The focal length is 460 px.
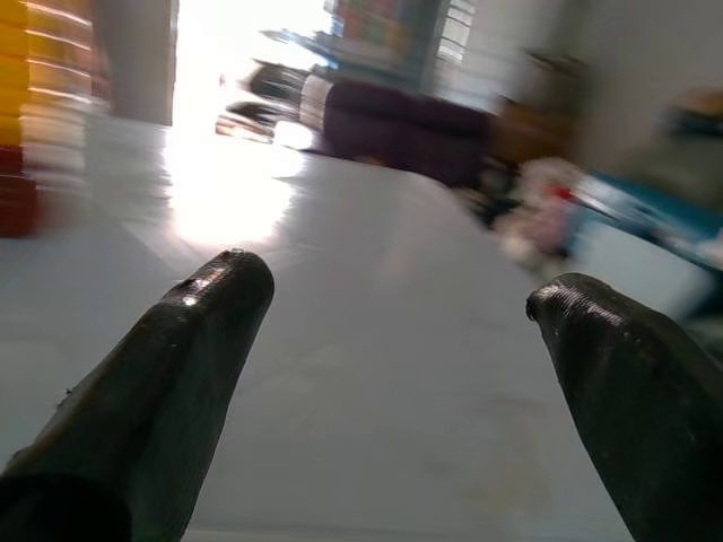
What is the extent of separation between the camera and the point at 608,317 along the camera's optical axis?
78 mm

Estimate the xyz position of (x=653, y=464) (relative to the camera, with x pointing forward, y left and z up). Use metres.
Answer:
(0.066, -0.043, -0.029)

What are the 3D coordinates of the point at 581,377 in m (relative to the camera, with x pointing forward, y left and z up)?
(0.084, -0.041, -0.021)

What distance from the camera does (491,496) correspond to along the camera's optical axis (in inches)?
7.11

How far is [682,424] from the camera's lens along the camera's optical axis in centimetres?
6.1

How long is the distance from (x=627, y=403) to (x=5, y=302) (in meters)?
0.274

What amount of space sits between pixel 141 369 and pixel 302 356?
184 millimetres

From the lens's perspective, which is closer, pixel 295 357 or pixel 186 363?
pixel 186 363

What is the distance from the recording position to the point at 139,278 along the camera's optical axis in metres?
0.284

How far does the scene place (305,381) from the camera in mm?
224

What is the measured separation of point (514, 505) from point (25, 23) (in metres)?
0.340

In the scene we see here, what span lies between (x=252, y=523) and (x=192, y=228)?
0.914 ft

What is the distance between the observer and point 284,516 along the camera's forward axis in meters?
0.153

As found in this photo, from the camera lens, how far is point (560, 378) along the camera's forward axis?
93 mm

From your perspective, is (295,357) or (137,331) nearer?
(137,331)

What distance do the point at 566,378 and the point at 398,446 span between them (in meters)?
0.122

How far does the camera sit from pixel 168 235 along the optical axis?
35.6 cm

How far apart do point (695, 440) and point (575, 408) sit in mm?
28

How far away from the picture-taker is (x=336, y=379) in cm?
23.0

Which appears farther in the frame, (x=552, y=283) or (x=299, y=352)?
(x=299, y=352)

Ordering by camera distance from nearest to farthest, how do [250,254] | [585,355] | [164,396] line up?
[164,396] < [585,355] < [250,254]

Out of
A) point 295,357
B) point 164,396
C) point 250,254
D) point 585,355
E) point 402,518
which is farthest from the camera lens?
point 295,357

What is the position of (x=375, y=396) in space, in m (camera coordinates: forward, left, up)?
(0.224, -0.007, -0.065)
